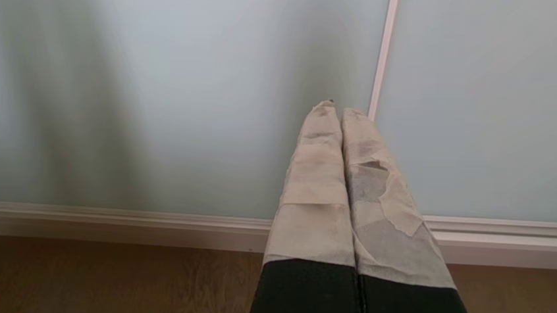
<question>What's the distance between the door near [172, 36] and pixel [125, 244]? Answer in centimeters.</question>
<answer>Approximately 49.3 cm.</answer>
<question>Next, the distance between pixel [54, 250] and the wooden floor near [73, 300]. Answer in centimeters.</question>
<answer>Approximately 13.7 cm.</answer>
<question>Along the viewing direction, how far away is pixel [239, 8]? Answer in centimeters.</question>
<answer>Approximately 61.3 cm.</answer>
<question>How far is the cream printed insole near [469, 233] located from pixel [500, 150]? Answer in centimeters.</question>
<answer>I'd need a view that shows the cream printed insole, and this one doesn't.</answer>
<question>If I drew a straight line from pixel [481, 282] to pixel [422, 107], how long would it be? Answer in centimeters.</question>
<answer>Approximately 43.4 cm.</answer>
